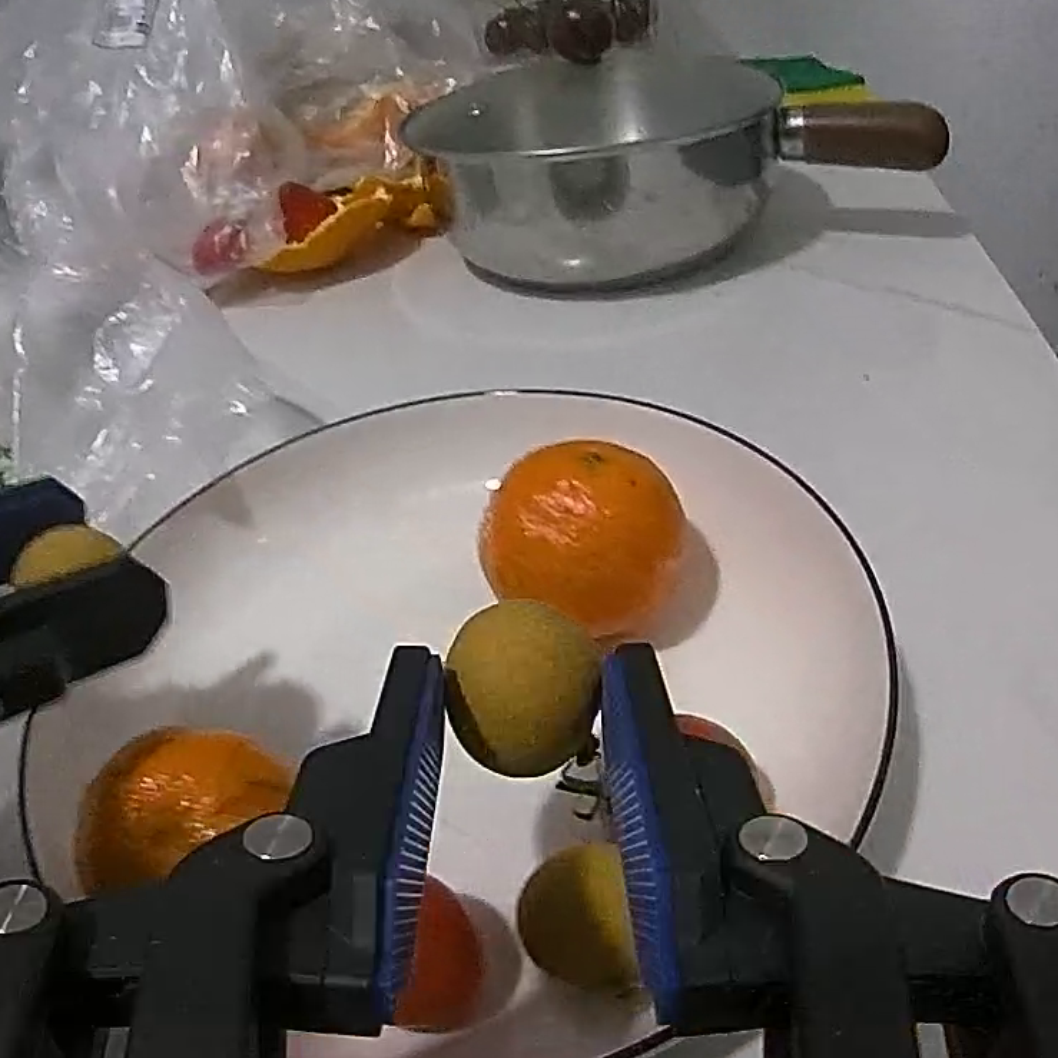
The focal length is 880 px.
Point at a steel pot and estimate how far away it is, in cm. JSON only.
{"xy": [623, 171], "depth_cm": 30.7}
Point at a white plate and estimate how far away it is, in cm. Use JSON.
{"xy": [329, 551], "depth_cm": 22.3}
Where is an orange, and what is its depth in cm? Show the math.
Pixel: (584, 526)
Edges: (493, 492), (676, 571)
Size in the image = sqrt((676 - 493)^2 + (571 - 492)^2) = 199 px
Physical size ≈ 4.1 cm
Depth = focal length * physical size / size in the image = 880 * 4.1 / 199 = 18.1 cm
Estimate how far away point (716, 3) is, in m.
0.55
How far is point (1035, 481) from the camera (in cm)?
21.4
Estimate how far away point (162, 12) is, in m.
0.36
